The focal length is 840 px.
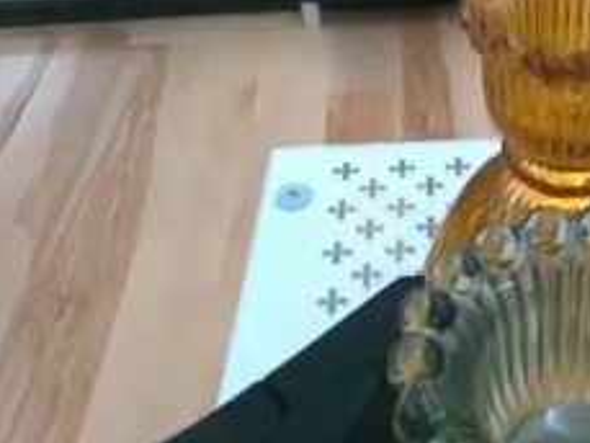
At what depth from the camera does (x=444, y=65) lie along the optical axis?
0.513m

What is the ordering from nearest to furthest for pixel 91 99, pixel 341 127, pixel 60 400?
pixel 60 400 < pixel 341 127 < pixel 91 99

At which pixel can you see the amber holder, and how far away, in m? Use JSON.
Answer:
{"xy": [575, 65], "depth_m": 0.122}

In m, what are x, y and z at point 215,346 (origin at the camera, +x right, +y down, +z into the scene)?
(-0.032, 0.054, 0.388)

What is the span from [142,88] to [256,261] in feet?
1.125

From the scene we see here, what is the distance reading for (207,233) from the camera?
0.442 meters

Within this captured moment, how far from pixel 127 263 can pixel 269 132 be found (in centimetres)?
11.2

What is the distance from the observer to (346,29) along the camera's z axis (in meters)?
0.558

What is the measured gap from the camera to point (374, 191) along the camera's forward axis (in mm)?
236

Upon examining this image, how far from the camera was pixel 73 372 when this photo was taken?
392 mm

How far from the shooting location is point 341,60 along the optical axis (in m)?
0.535

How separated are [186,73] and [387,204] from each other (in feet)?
1.127

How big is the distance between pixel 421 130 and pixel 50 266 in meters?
0.202

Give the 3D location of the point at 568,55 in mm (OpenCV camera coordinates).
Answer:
(42, -26, 124)

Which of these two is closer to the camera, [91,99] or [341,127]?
[341,127]

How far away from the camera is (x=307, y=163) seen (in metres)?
0.248

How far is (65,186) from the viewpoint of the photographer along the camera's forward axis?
0.486 m

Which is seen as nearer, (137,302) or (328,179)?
(328,179)
